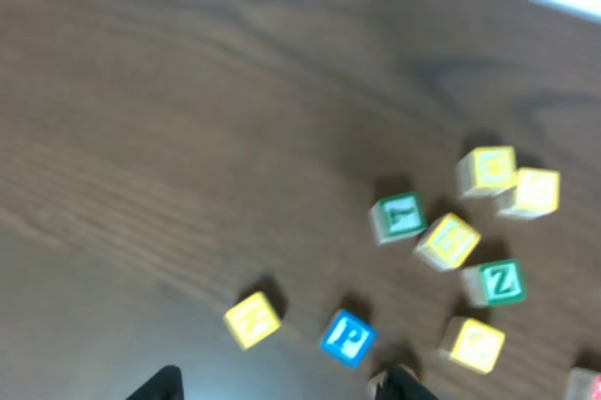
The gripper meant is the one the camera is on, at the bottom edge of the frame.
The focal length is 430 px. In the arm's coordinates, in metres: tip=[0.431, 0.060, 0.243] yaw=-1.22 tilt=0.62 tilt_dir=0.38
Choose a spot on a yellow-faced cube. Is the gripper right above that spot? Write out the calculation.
Yellow-faced cube: pixel (252, 318)
Where the gripper would land: (280, 331)
Error right in the picture ~ -0.021 m
Error up in the picture ~ 0.011 m
Picture right, in the arm's axes = (cos(yaw), sin(yaw)) = (cos(-1.22), sin(-1.22)) = (0.344, -0.939)
Picture up, in the arm's axes = (-sin(yaw), cos(yaw)) = (0.939, 0.344)
Move = error right * picture right + error up * picture up = -0.021 * (0.344, -0.939) + 0.011 * (0.939, 0.344) = (0.003, 0.024) m
New position = tip + move = (0.431, 0.060) + (0.003, 0.024) = (0.434, 0.084) m
Distance to move = sqrt(0.003**2 + 0.024**2) = 0.024 m
Lined up (within 0.02 m)? 0.024 >= 0.02, so no
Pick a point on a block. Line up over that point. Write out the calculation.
Block: pixel (493, 280)
Where the gripper would land: (280, 331)
Error right in the picture ~ 0.155 m
Error up in the picture ~ 0.040 m
Picture right, in the arm's axes = (cos(yaw), sin(yaw)) = (cos(-1.22), sin(-1.22)) = (0.344, -0.939)
Picture up, in the arm's axes = (-sin(yaw), cos(yaw)) = (0.939, 0.344)
Move = error right * picture right + error up * picture up = 0.155 * (0.344, -0.939) + 0.040 * (0.939, 0.344) = (0.091, -0.132) m
New position = tip + move = (0.431, 0.060) + (0.091, -0.132) = (0.522, -0.072) m
Distance to move = sqrt(0.091**2 + (-0.132)**2) = 0.160 m
Lined up already (within 0.02 m)? 0.160 >= 0.02, so no
